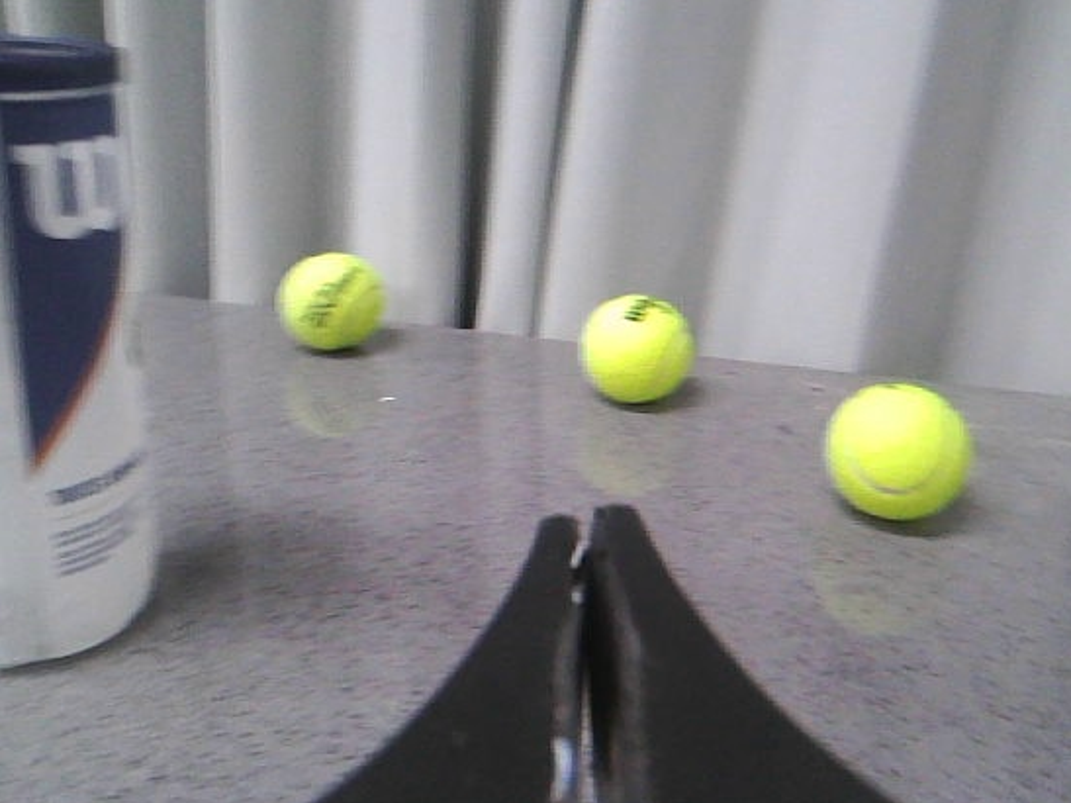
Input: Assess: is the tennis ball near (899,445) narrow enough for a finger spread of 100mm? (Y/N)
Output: Y.
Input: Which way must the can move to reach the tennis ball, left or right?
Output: Right.
